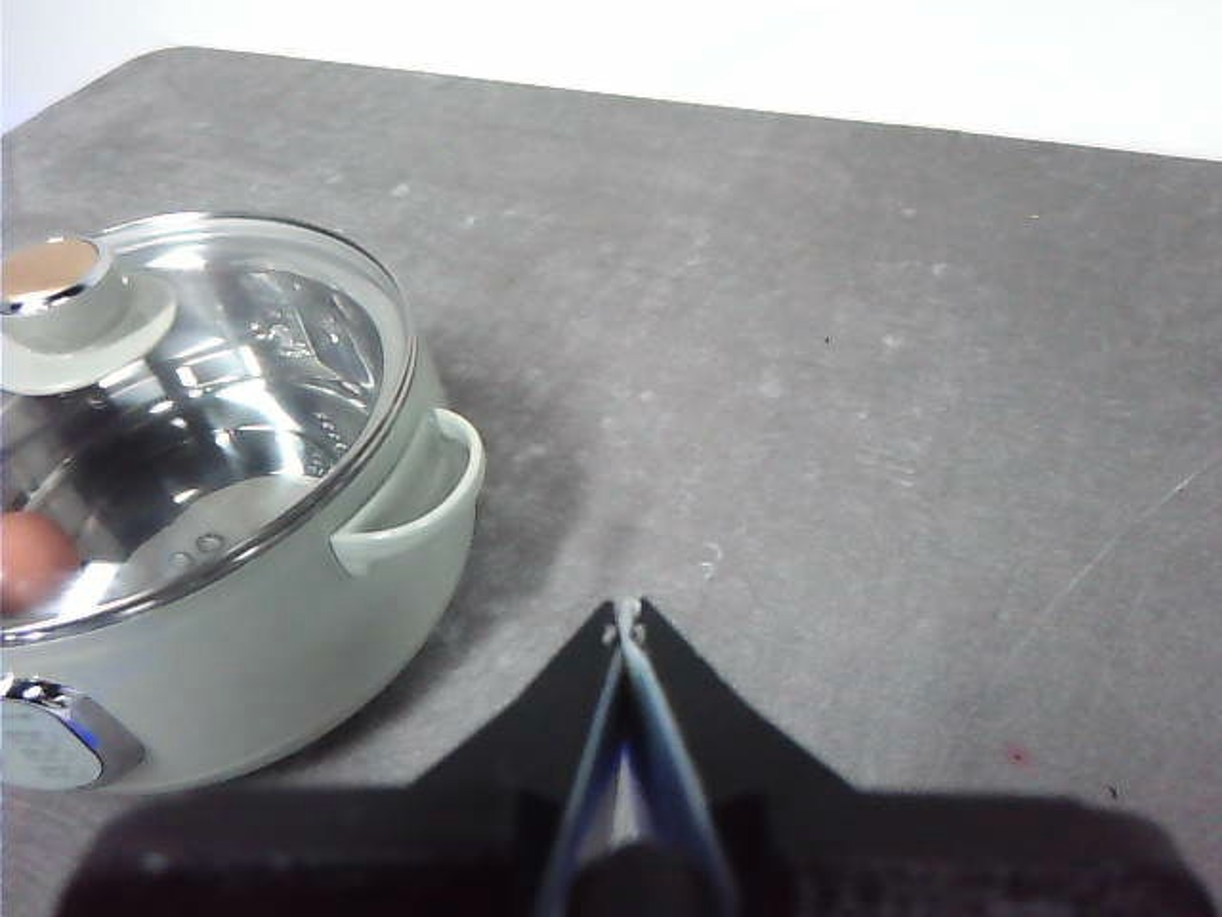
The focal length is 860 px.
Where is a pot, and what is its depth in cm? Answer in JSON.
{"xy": [231, 430], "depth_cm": 45.0}
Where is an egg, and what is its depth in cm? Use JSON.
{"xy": [41, 558], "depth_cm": 36.7}
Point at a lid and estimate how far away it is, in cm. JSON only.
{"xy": [205, 367], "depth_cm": 42.9}
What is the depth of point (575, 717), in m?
0.09
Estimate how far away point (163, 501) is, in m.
0.45
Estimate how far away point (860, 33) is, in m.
0.68
